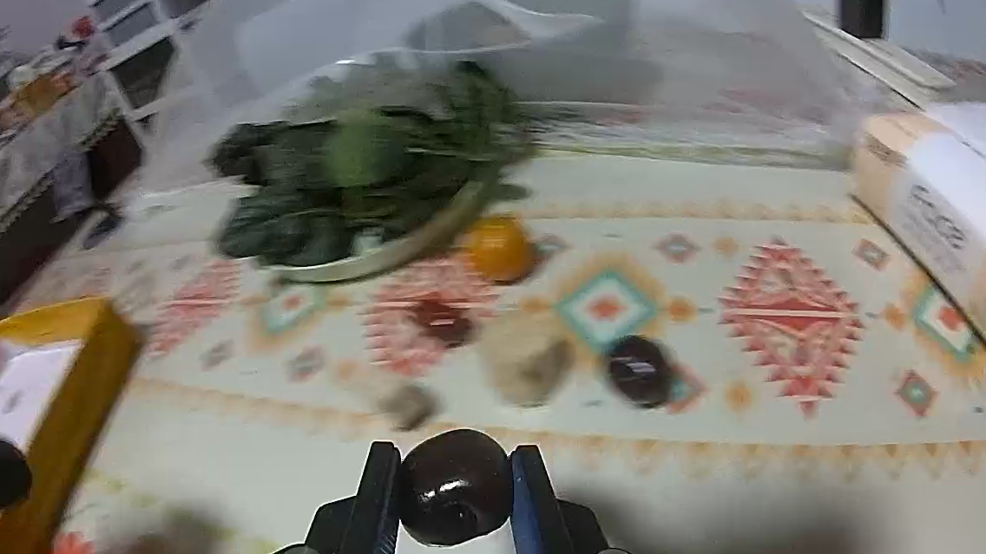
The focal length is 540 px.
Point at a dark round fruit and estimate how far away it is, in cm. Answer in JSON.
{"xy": [454, 479], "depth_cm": 11.4}
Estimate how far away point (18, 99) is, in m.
1.090
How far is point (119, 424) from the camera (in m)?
0.290
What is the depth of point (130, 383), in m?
0.315
